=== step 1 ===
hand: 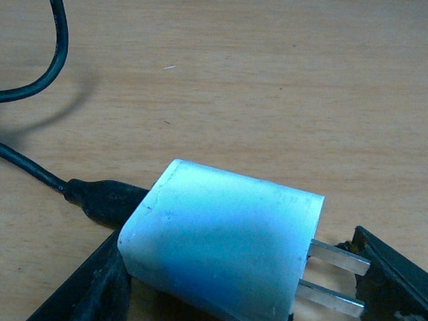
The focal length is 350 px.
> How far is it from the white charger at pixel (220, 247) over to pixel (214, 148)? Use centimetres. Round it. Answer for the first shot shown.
7
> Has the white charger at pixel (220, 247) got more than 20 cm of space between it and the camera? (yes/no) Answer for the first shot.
no
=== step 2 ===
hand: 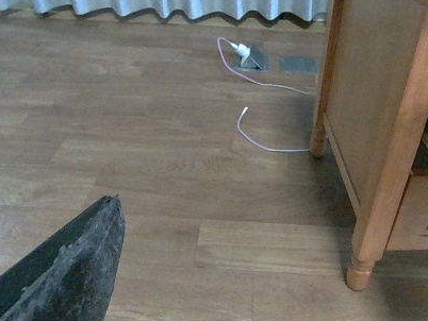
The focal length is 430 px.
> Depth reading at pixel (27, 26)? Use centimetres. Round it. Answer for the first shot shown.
21
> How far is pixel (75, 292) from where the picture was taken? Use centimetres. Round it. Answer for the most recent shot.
8
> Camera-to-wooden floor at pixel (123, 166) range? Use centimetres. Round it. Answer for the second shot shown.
98
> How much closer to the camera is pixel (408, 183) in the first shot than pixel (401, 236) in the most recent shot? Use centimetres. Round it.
46
